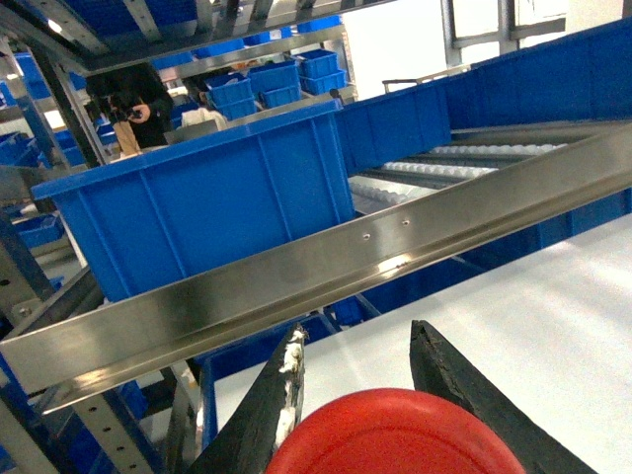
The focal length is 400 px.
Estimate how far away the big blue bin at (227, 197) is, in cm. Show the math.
True size ≈ 31.2 cm
Edge pixels: (78, 242), (343, 164)
Size in the image = sqrt((343 - 78)^2 + (242 - 164)^2) = 276 px
Depth = focal length * true size / size in the image = 400 * 31.2 / 276 = 45.2 cm
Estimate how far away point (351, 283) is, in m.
0.516
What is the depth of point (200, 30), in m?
1.044
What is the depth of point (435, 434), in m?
0.066
